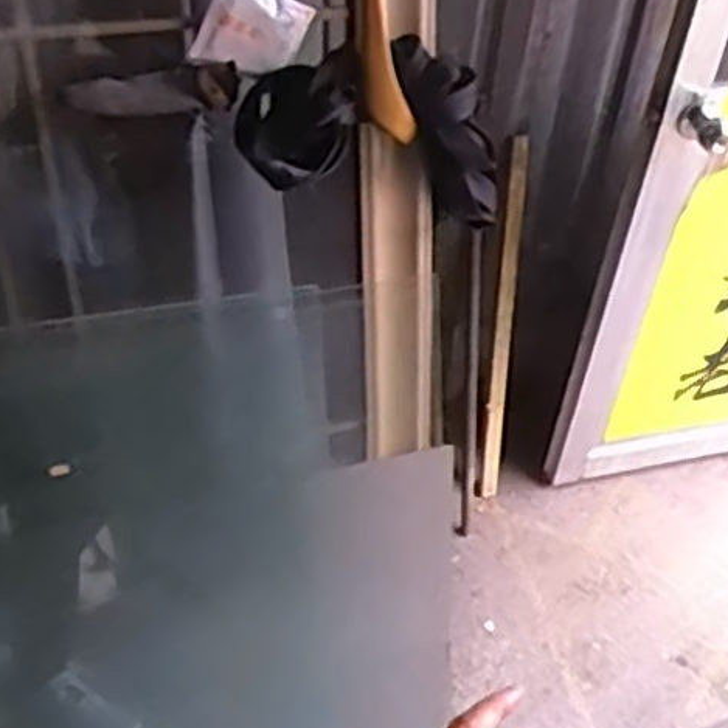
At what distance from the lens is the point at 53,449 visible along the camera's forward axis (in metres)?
1.092

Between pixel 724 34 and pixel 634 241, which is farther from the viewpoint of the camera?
pixel 634 241

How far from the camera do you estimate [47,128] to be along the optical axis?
940 millimetres

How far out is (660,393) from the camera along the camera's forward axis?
1.796 m

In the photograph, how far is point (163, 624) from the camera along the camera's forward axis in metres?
1.950

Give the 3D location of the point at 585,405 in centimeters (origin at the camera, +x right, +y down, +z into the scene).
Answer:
(40.4, 7.5, 174.7)

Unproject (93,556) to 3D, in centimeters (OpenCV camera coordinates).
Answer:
(-68.9, 49.4, 260.2)

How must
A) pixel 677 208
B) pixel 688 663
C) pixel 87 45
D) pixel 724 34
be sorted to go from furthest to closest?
pixel 688 663
pixel 677 208
pixel 724 34
pixel 87 45

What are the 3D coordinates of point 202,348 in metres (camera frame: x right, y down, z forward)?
(-0.175, -0.018, 1.094)

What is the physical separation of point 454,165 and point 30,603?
134.0 cm

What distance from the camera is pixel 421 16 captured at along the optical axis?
38.59 inches

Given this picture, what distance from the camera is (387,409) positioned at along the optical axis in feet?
4.024

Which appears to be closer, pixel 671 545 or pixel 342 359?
pixel 342 359

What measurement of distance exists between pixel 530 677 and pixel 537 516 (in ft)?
1.094

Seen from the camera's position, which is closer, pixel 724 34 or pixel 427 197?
pixel 427 197

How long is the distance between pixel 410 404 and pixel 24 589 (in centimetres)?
103.7

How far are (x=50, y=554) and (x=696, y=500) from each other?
4.120 ft

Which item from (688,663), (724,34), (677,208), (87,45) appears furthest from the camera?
(688,663)

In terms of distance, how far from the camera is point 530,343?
184.8 cm

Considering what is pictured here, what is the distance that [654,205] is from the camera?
1.425 m

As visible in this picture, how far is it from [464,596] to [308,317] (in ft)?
2.694

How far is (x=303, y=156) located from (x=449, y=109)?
0.154 meters

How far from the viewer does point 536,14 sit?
1403mm
